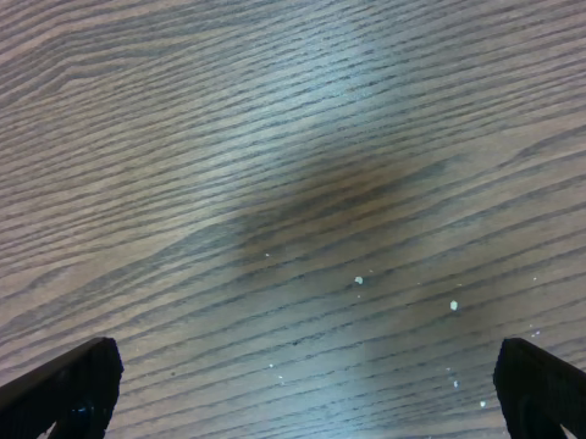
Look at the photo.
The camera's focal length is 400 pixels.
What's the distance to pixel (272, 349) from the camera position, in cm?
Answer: Approximately 19.5 cm.
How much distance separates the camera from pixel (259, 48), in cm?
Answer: Approximately 17.1 cm.
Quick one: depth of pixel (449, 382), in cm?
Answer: Approximately 18.8 cm.
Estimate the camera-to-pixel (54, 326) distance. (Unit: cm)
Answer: Approximately 20.5 cm.
